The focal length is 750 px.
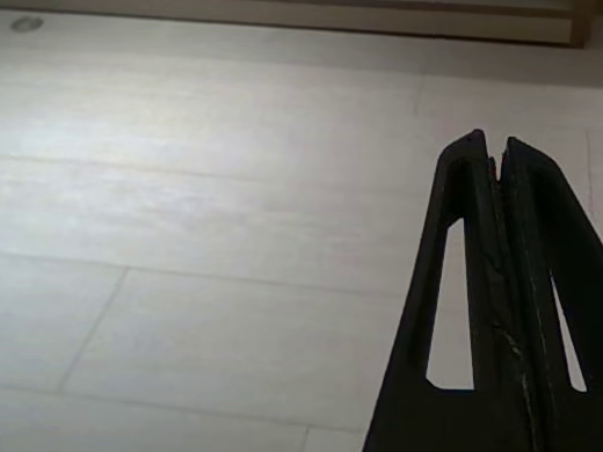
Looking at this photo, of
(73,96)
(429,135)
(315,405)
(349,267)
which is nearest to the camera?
(315,405)

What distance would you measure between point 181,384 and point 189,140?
1.525ft

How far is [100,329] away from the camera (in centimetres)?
99.9

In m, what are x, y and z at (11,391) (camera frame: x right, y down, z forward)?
(-0.329, 0.190, 0.952)

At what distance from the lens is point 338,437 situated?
0.843 meters

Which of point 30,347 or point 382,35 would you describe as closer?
point 30,347

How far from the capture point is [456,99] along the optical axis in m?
1.258

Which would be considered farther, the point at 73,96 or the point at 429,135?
the point at 73,96

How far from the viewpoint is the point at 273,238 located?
1.076 meters

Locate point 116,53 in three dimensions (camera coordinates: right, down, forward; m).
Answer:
(-0.338, -0.324, 1.468)

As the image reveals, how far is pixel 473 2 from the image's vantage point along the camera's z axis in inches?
53.07

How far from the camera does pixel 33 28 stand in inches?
61.75

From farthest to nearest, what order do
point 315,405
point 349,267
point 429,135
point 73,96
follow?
point 73,96 → point 429,135 → point 349,267 → point 315,405

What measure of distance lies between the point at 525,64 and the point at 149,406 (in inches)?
33.88

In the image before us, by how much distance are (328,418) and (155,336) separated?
251mm

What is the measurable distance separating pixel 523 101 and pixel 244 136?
0.474 m

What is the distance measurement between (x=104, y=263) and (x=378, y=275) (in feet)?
1.220

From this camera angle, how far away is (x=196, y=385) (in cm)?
91.8

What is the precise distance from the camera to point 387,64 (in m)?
1.354

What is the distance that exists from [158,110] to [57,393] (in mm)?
549

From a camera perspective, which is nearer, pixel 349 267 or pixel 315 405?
pixel 315 405

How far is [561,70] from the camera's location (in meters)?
1.286

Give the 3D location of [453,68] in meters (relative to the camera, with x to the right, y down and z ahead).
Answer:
(0.276, -0.286, 1.327)
